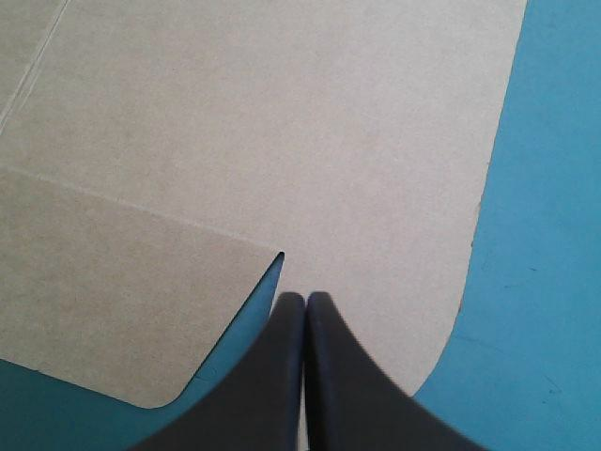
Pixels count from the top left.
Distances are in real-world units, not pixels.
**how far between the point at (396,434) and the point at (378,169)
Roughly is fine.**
about 220 mm

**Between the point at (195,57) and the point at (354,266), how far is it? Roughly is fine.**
about 160 mm

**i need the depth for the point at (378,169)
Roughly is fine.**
about 274 mm

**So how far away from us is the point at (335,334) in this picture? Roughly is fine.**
about 95 mm

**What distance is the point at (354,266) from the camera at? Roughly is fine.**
about 260 mm

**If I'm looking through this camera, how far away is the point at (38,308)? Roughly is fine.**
about 249 mm

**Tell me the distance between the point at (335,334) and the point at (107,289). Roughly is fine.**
about 193 mm

